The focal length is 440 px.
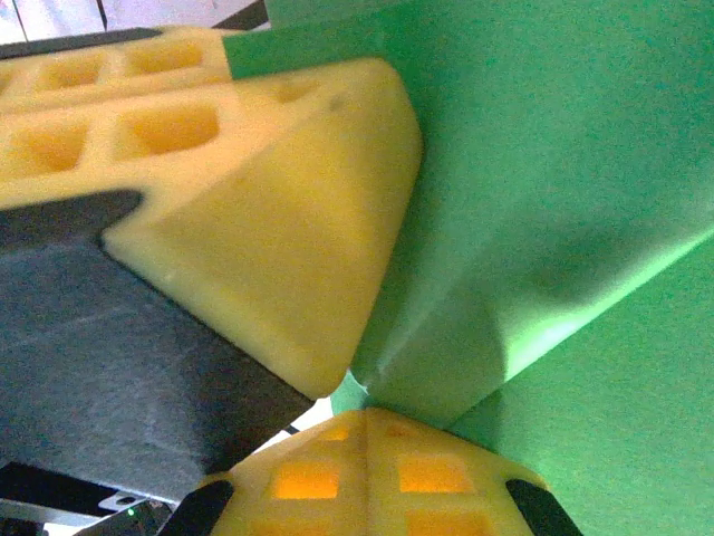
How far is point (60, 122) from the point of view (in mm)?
45

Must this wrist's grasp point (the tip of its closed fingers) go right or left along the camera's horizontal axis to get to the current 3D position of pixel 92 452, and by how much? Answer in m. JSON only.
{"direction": "left", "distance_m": 0.033}

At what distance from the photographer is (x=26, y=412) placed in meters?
0.04

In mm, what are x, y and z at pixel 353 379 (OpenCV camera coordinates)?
(-1, 22, 90)

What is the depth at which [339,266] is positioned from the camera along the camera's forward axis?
49 mm

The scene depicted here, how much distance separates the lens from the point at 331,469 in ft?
0.23

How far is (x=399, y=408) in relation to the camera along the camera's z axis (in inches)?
3.19

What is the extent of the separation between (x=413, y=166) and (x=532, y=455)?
4.5 centimetres

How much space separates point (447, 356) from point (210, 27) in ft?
0.27

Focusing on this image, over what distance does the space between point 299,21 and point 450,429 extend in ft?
0.23

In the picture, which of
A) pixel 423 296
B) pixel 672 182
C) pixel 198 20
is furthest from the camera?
pixel 198 20

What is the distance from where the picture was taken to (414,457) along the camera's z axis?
71 mm

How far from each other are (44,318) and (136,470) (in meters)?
0.03

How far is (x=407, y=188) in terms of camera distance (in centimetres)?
5.7

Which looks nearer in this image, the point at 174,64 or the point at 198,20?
the point at 174,64

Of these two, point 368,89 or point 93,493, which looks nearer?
point 368,89

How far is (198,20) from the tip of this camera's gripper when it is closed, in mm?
96

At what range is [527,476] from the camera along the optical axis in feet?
0.21

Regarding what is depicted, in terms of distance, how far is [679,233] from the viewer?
0.04 metres

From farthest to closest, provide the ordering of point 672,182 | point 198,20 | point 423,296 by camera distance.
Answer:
point 198,20
point 423,296
point 672,182

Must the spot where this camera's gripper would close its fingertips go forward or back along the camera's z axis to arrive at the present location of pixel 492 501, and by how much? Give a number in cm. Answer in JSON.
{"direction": "back", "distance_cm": 3.5}

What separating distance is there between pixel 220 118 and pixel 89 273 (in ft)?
0.07

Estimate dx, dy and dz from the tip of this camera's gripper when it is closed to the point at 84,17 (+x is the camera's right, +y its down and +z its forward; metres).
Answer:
(-0.089, -0.116, 0.046)

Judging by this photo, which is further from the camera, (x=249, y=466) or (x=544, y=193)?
(x=249, y=466)

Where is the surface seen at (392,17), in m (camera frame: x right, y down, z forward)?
(0.004, -0.031, 0.053)

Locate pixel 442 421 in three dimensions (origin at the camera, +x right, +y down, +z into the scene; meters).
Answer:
(0.015, 0.025, 0.075)
